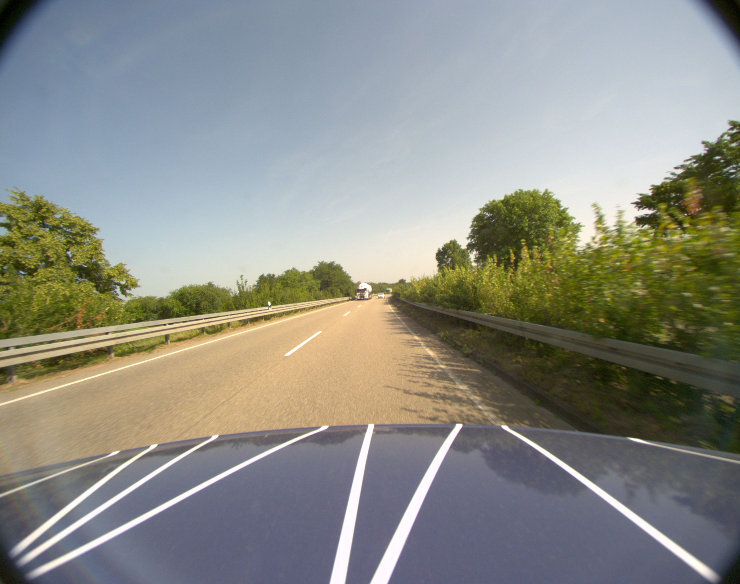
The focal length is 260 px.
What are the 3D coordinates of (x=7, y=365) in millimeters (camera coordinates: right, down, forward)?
(-7241, 1412, 5176)

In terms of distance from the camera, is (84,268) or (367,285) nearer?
(84,268)

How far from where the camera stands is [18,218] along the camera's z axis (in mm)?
12354

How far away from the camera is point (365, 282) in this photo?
61000mm

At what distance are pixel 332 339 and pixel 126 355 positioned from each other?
6.46 meters

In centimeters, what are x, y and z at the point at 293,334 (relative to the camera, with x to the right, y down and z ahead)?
(-339, 170, 1131)

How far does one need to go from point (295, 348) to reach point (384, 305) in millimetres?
24488

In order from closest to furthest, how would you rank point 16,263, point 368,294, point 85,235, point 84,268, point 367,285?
point 16,263 → point 85,235 → point 84,268 → point 368,294 → point 367,285

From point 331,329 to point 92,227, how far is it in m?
15.3

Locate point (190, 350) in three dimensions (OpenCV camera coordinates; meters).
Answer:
(-6.06, 1.85, 8.70)

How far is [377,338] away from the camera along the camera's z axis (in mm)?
9493

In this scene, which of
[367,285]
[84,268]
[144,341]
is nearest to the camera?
[144,341]

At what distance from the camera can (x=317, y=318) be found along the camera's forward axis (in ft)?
61.3

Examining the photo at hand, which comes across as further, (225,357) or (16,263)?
(16,263)

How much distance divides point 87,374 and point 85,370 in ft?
1.51

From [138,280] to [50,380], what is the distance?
12719 mm

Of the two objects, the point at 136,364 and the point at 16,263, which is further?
the point at 16,263

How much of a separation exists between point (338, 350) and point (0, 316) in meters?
9.82

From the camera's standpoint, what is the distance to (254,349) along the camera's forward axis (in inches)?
328

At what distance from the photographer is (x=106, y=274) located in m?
14.2

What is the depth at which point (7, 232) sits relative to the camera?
13090 mm

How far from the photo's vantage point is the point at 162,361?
724 cm

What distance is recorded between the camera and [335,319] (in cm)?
1726
